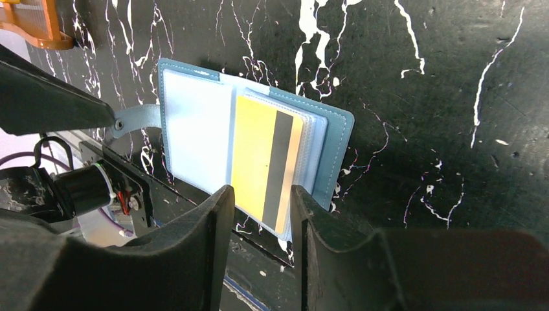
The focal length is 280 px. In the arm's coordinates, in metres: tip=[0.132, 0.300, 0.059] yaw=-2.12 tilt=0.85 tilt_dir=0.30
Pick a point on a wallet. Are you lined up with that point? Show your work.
Wallet: at (254, 138)
Spot straight below the gripper: (295, 172)
Gap right in the image ≈ -0.033 m
Gap up in the image ≈ 0.016 m
Image right, in the arm's axes = (cos(yaw), sin(yaw)) = (cos(-2.12), sin(-2.12)) = (-0.522, -0.853)
Image up, in the arm's axes = (-sin(yaw), cos(yaw)) = (0.853, -0.522)
Move = gap right × image right + gap up × image up = -0.033 × (-0.522, -0.853) + 0.016 × (0.853, -0.522) = (0.031, 0.020) m
New position = tip + move = (0.132, 0.300) + (0.031, 0.020) = (0.163, 0.320) m
Distance to move = √(0.031² + 0.020²) = 0.037 m
Lined up (within 0.02 m)? 0.037 ≥ 0.02, so no
